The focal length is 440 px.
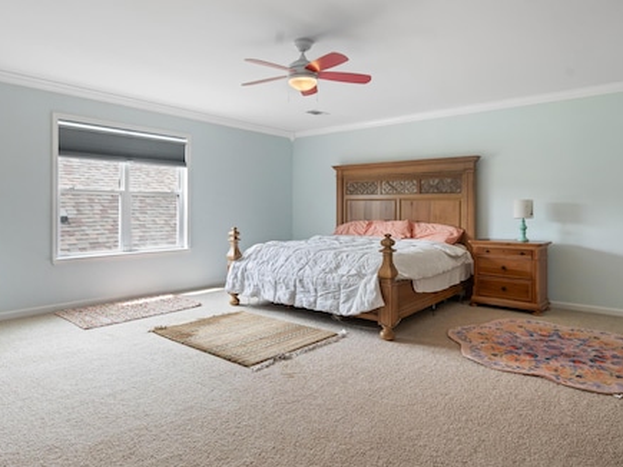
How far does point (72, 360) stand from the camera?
3252 millimetres

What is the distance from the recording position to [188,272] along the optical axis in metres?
5.94

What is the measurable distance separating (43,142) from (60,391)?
9.76 ft

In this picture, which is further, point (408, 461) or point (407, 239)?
point (407, 239)

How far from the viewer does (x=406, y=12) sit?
9.59 ft

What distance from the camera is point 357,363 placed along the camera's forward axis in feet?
10.6

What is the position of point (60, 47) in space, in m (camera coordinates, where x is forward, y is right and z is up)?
(3.57, -2.08, 1.54)

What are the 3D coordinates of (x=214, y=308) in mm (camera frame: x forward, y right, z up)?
(4891, -1092, -841)

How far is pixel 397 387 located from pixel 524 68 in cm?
320

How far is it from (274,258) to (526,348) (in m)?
2.54

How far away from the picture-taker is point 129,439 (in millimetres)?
2147

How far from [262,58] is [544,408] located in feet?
10.9

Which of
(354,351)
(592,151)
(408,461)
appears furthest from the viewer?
(592,151)

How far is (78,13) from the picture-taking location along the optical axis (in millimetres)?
2952

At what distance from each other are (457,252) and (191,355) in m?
3.13

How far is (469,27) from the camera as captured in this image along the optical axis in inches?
125

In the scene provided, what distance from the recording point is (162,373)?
3.01 metres

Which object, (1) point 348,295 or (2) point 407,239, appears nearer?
(1) point 348,295

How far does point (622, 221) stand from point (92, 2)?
518cm

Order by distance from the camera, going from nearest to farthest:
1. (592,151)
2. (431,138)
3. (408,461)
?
1. (408,461)
2. (592,151)
3. (431,138)

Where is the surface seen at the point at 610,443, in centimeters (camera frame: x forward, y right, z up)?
(210, 142, -100)

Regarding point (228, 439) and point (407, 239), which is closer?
point (228, 439)

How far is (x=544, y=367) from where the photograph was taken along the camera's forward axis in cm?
306
